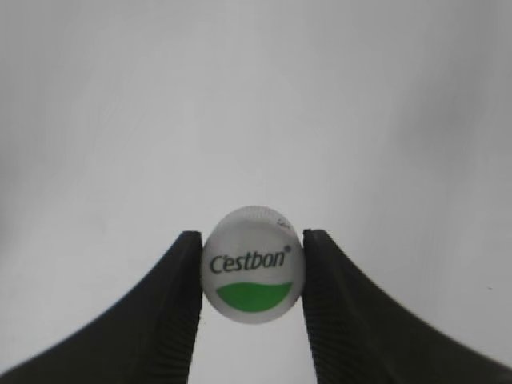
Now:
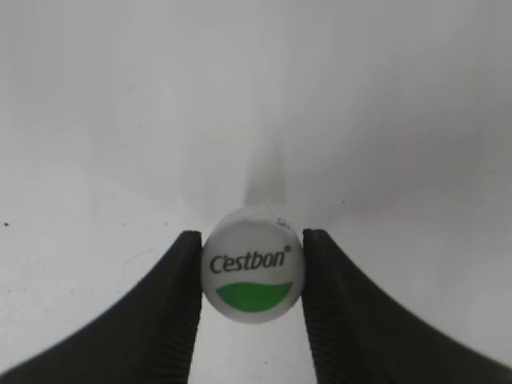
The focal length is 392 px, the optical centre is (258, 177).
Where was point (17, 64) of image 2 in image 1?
[198, 75]
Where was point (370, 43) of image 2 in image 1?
[407, 75]
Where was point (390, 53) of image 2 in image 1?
[418, 82]
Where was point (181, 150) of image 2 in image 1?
[287, 131]
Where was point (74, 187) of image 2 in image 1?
[222, 149]
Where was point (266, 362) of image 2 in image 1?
hidden
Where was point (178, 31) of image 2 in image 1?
[294, 62]
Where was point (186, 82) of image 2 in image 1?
[295, 92]
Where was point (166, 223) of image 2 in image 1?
[273, 175]
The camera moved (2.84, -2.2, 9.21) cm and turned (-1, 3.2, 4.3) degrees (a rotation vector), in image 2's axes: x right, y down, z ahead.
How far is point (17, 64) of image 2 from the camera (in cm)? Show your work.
Match in image 1: (198, 75)
Lens distortion: small
Corrected for the turn = (198, 75) rotated by (1, -3.2, -4.3) degrees = (167, 72)
Parallax in x = 167 - 17 = 150 px
Pixels from centre = 167 - 258 = -91 px
Depth = (focal length · move right - pixels from centre · move ahead) / parallax = (392 · 2.84 - (-91) · 9.21) / 150 = (1113.28 - (-838.11)) / 150 = 1951.39 / 150 = 13.0 cm
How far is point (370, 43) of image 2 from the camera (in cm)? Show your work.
Match in image 1: (407, 75)
Lens distortion: small
Corrected for the turn = (407, 75) rotated by (1, -3.2, -4.3) degrees = (375, 60)
Parallax in y = 60 - 43 = 17 px
Pixels from centre = 60 - 177 = -117 px
Depth = (focal length · move down - pixels from centre · move ahead) / parallax = (392 · (-2.2) - (-117) · 9.21) / 17 = (-862.4 - (-1077.57)) / 17 = 215.17 / 17 = 12.7 cm
